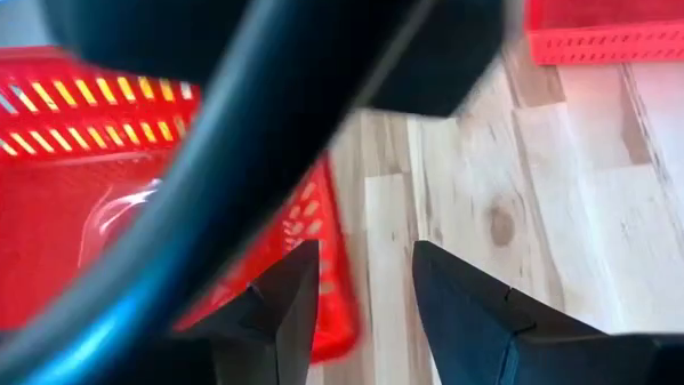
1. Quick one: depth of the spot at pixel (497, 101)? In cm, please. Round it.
33
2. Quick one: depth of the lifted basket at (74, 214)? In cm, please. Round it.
33
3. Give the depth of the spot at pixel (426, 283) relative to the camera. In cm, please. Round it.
9
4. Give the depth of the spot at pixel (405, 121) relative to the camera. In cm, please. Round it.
35
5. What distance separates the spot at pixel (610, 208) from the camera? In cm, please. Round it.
27
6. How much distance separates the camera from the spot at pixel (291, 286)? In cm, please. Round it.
7
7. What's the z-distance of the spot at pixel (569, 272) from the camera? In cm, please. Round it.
27
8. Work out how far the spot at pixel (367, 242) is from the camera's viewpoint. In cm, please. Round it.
33
